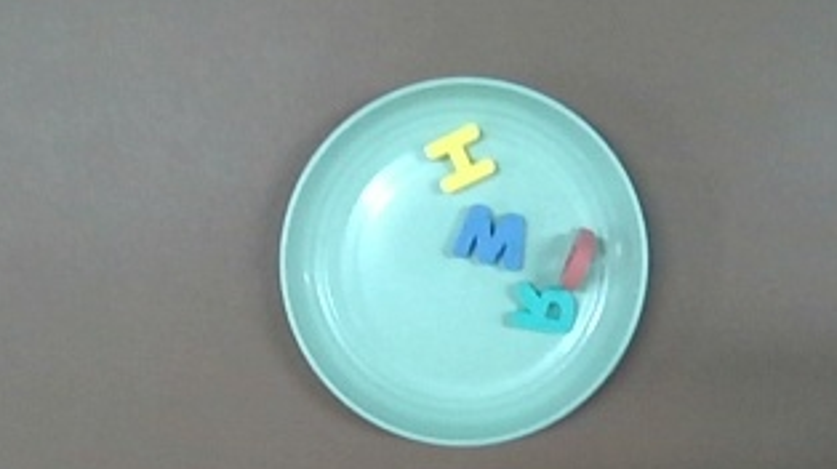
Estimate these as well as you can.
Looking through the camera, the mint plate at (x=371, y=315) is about 23.3 in away.
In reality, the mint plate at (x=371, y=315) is 8.0 in wide.
